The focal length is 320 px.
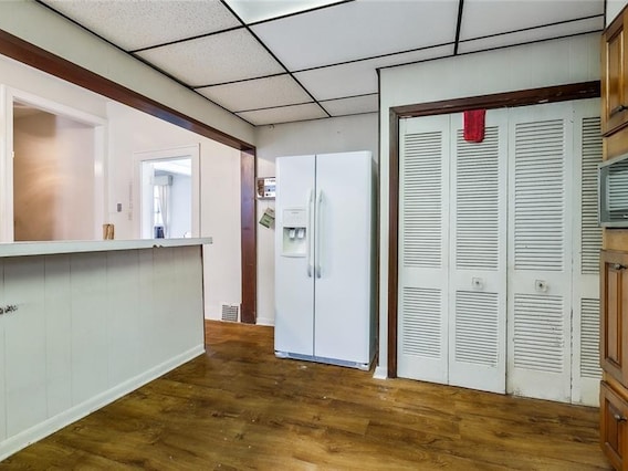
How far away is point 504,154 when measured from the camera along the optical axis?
221cm

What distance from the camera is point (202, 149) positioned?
4.21 m

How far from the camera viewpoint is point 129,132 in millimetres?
4523

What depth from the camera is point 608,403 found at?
146cm

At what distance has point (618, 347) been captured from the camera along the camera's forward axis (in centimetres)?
140

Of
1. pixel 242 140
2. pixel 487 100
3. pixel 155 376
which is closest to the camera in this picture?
pixel 487 100

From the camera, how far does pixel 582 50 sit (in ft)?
6.56

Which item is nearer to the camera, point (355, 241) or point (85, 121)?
point (355, 241)

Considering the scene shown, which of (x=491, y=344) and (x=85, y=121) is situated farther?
(x=85, y=121)

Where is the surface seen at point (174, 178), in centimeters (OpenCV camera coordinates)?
(-344, -141, 804)

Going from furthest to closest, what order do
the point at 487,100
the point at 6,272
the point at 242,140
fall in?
the point at 242,140
the point at 487,100
the point at 6,272

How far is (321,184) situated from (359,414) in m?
1.81

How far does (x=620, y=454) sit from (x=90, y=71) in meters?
3.53

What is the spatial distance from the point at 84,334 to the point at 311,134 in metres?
2.84

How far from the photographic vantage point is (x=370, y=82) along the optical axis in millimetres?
2708

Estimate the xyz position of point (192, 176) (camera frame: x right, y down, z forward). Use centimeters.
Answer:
(-158, -78, 426)

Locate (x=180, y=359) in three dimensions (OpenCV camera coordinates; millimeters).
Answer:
(-1180, 1108, 2891)

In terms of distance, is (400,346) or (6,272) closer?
(6,272)

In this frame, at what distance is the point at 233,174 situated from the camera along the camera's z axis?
407cm

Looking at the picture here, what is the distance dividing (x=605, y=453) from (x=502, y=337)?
806mm

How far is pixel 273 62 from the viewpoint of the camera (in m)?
2.42

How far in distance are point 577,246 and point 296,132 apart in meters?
2.93

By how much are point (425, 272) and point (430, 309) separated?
28 cm
